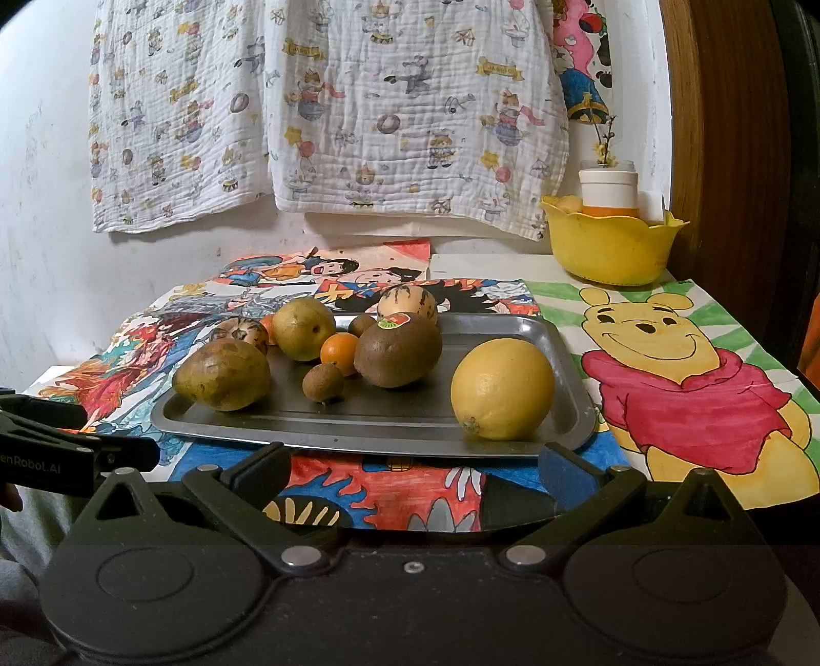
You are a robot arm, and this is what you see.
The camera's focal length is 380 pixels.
Does the yellow bowl at (619, 250) lie within pixel columns 0 to width / 2?
[A] no
[B] yes
Answer:
A
Which way does the yellow bowl at (619, 250) travel if it's shoved outward, away from the photo's middle, right or left?
[A] right
[B] left
Answer:
A
